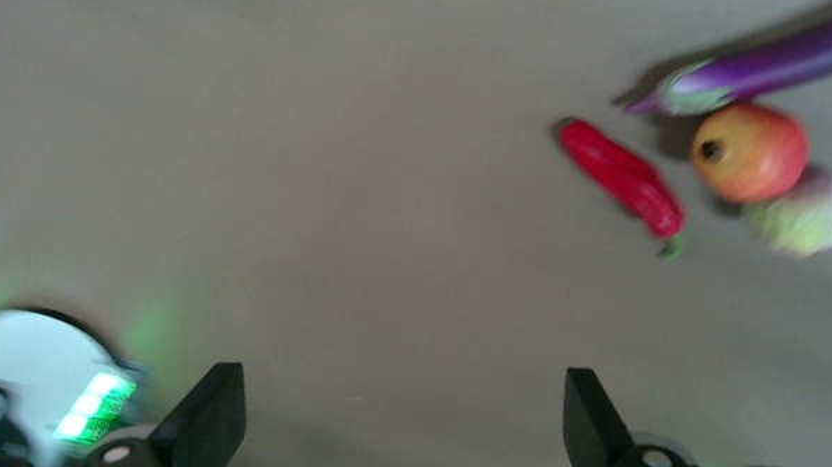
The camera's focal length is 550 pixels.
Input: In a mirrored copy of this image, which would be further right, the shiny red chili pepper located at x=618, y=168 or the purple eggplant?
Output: the shiny red chili pepper
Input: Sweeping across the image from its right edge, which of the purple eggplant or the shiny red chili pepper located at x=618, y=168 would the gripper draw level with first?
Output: the purple eggplant
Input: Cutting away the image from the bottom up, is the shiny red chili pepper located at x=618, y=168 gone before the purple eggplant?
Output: yes
